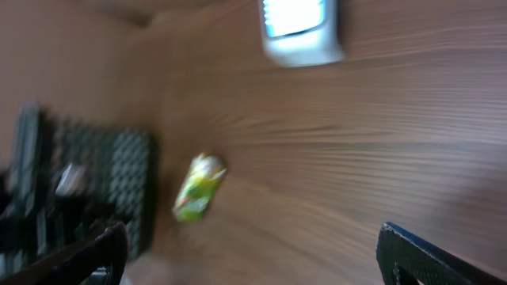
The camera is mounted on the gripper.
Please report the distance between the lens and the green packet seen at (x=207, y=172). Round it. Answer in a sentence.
The estimated depth of the green packet seen at (x=207, y=172) from the camera is 49 cm.
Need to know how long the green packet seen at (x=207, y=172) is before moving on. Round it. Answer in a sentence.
The real-world length of the green packet seen at (x=207, y=172) comes to approximately 15 cm.
